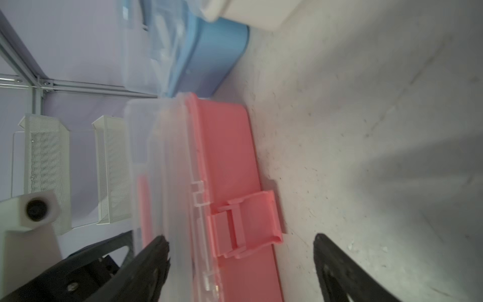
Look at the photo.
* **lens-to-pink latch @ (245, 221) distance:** 6.2 inches
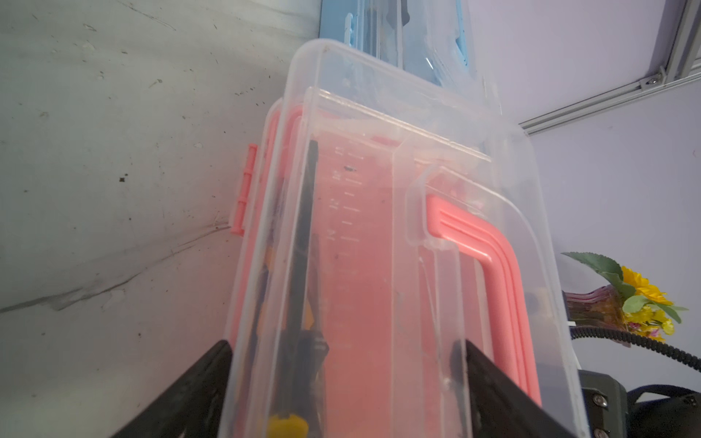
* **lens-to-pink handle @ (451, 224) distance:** 4.2 inches
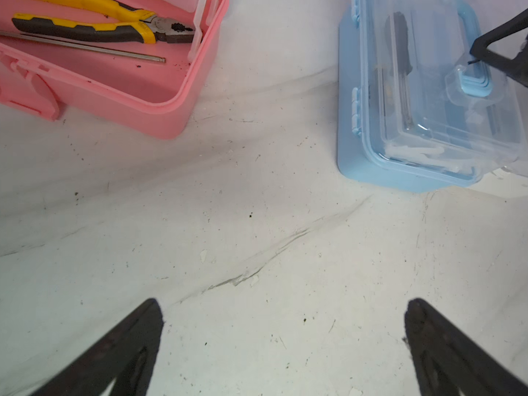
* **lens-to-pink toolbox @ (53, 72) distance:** 7.2 inches
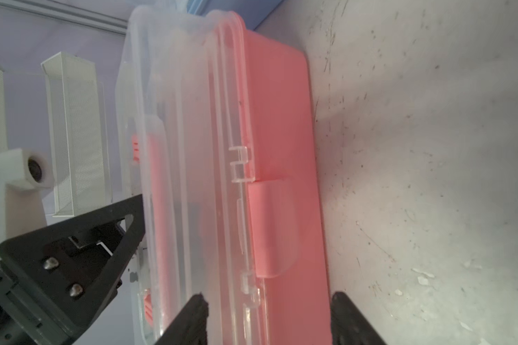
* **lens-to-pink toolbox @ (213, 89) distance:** 5.3 inches
